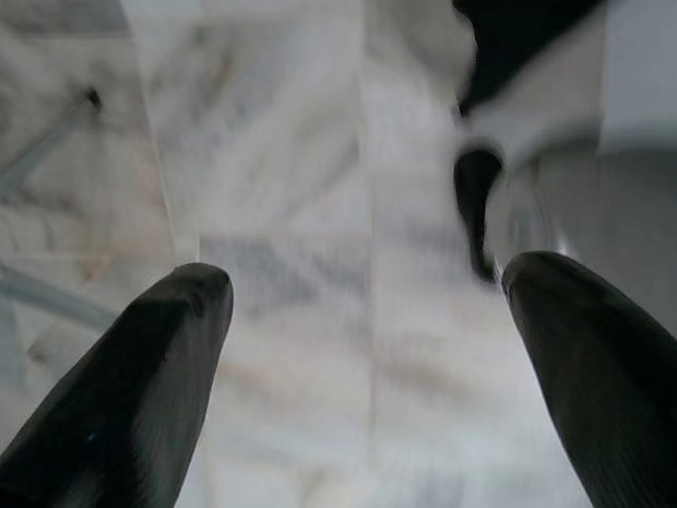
Query: Looking at this photo, what's the depth of the marble floor at pixel (287, 213), in centimetres? Reply in plain English. If something is missing from the image, reply missing.
Result: The depth is 65.9 centimeters.
Query: Range to the surface at (428, 27), in centimetres? Reply in plain English.
Result: It's 59.1 centimeters away.
Query: What's the length of the vector from the surface at (271, 233) to the surface at (556, 305), in centimetres? Reply in plain English.
Result: 60.3 centimeters or so.
